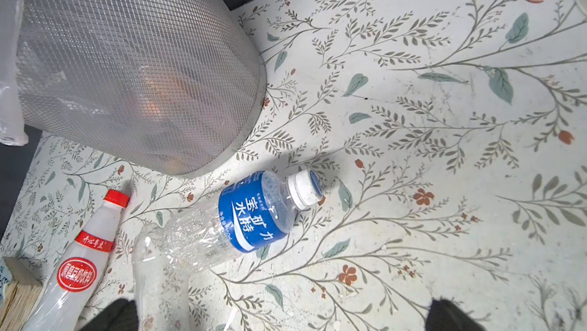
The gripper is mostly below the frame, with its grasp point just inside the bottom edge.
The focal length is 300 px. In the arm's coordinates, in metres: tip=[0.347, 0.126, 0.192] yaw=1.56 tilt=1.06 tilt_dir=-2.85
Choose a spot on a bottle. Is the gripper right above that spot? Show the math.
Bottle: pixel (48, 328)
Spot straight below the gripper: (388, 320)
Gap right in the image: about -0.390 m
Gap up in the image: about 0.000 m
Image right, in the arm's axes = (cos(yaw), sin(yaw)) = (cos(1.56), sin(1.56)) = (0.011, 1.000)
Image up, in the arm's axes = (-sin(yaw), cos(yaw)) = (-1.000, 0.011)
Move = gap right * image right + gap up * image up = -0.390 * (0.011, 1.000) + 0.000 * (-1.000, 0.011) = (-0.004, -0.390) m
Goal = tip + move = (0.347, 0.126) + (-0.004, -0.390) = (0.343, -0.264) m
Length of the move = sqrt((-0.004)^2 + (-0.390)^2) = 0.390 m
Lined up (within 0.02 m)? 0.390 >= 0.02, so no
